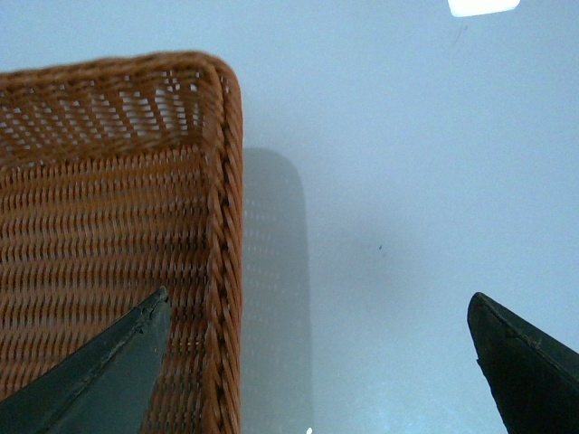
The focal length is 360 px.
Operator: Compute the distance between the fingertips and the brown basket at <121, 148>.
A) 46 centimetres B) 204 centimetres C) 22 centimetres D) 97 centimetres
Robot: C
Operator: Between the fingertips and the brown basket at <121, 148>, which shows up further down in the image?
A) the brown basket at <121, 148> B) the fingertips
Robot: B
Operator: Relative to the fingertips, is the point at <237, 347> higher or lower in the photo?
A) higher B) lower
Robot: B
